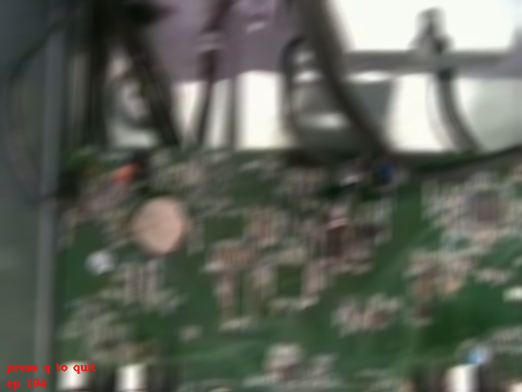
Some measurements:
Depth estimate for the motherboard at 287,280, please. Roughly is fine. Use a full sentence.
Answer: The depth of the motherboard at 287,280 is 21 cm.
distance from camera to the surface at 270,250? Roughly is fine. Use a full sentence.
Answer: Measured from the camera, the surface at 270,250 is 21 cm away.
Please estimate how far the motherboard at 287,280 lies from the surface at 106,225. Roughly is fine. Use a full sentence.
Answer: Between the motherboard at 287,280 and the surface at 106,225, the distance is 7 cm.
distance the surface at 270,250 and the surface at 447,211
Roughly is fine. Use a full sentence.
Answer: The direct distance between the surface at 270,250 and the surface at 447,211 works out to 7 cm.
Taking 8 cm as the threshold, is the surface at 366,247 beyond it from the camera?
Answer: yep
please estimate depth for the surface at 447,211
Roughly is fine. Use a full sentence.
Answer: The distance from the camera to the surface at 447,211 is 21 cm.
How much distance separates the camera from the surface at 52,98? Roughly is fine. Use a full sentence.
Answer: From the viewpoint of this photo, the surface at 52,98 is 21 cm away.
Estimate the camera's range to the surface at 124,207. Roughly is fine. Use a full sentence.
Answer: The distance between the lens and the surface at 124,207 is 21 cm.
